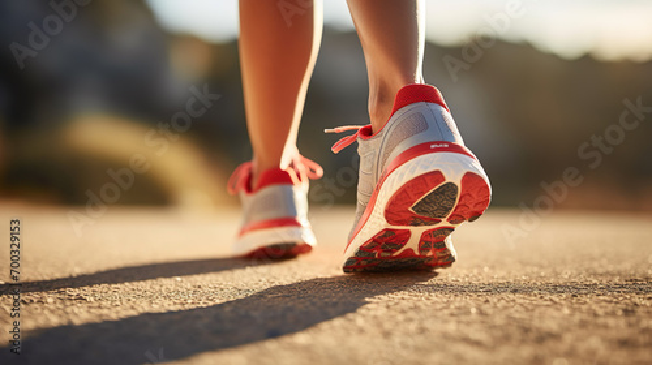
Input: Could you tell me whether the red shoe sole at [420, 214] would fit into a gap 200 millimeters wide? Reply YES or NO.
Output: YES
